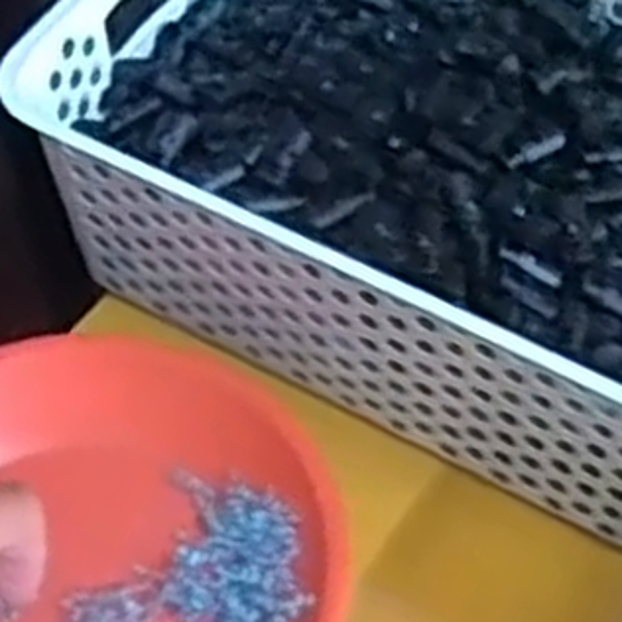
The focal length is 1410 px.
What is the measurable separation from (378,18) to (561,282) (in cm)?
15.2

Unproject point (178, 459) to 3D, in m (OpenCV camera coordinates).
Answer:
(-0.051, 0.057, 0.546)

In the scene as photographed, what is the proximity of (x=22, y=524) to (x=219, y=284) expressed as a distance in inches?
4.75

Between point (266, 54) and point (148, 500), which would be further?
point (266, 54)

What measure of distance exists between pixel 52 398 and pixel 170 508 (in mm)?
63

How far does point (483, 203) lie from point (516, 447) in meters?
0.09

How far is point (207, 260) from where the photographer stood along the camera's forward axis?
1.755 feet

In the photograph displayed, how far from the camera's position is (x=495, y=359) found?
1.563 ft

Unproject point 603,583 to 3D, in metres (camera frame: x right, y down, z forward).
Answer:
(0.109, 0.102, 0.520)

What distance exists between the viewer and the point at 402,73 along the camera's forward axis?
22.01 inches

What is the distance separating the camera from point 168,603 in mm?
506

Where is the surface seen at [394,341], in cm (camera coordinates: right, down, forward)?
(3.0, 1.1, 50.1)

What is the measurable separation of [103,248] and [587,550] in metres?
0.22

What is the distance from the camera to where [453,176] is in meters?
0.54

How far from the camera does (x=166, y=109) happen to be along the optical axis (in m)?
0.57

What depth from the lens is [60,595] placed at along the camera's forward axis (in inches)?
20.26

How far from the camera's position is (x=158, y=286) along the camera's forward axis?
566mm

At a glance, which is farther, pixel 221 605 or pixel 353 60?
pixel 353 60

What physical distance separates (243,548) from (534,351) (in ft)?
0.44

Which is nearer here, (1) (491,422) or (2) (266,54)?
(1) (491,422)

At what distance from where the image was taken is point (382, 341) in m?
0.51
